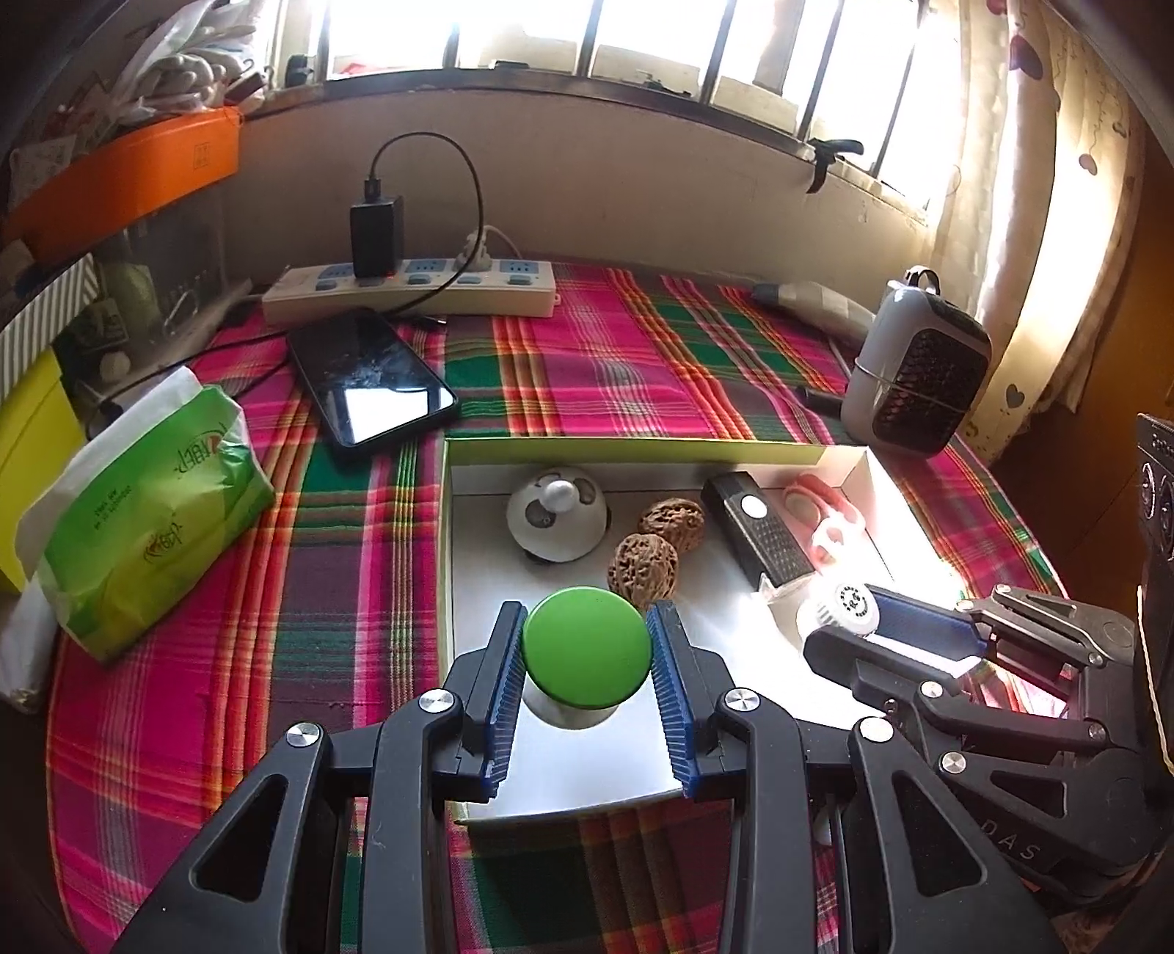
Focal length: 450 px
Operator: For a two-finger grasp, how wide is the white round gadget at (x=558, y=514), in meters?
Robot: About 0.043 m
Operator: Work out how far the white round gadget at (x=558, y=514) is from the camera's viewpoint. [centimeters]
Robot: About 18.5 cm
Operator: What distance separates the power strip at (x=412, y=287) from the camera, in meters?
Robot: About 0.307 m
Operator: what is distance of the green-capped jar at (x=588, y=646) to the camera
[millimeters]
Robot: About 106 mm
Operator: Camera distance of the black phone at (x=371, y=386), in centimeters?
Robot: About 24.0 cm
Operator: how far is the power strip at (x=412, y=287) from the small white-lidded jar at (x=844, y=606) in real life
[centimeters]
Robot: About 34.8 cm
